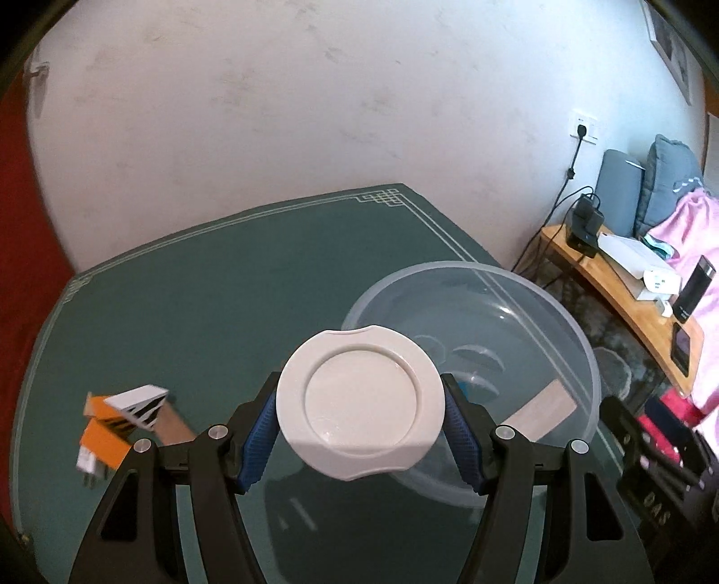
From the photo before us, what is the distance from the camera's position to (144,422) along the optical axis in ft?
0.508

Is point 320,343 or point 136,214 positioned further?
point 136,214

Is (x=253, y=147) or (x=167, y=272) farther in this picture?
(x=253, y=147)

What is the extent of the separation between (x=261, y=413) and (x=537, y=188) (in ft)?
2.675

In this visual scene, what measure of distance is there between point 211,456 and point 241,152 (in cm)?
49.1

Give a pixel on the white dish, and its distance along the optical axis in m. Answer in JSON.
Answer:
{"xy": [360, 404], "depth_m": 0.098}

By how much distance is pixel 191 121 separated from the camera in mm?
334

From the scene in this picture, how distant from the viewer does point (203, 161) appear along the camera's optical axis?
15.33 inches

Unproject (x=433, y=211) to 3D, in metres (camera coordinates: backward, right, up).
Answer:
(-0.425, 0.122, 0.152)

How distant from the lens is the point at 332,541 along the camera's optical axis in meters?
0.128

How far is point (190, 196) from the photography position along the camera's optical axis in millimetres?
422

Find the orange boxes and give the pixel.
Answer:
[108, 443]

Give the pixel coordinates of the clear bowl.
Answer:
(539, 306)

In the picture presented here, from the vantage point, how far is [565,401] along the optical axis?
0.488 feet

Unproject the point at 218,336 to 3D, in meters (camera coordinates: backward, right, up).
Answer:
(-0.253, -0.143, -0.033)

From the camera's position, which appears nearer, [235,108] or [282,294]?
[282,294]

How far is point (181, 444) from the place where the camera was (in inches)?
2.65

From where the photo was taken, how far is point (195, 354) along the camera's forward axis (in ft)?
0.777

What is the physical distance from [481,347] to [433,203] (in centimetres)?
43.2

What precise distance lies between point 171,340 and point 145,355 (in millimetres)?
38
